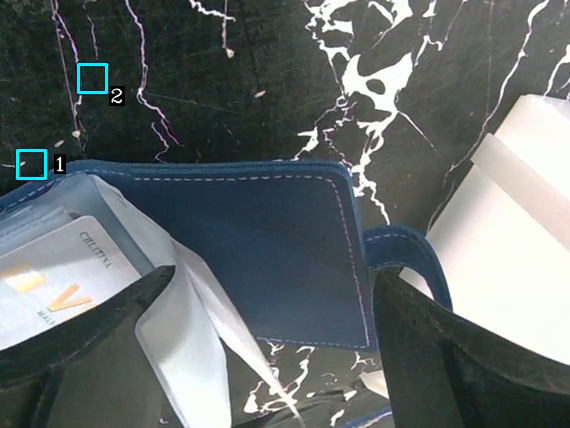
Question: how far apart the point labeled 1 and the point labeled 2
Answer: approx. 31 millimeters

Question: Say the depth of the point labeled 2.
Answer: approx. 127 millimeters

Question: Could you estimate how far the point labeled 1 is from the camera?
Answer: approx. 136 millimeters

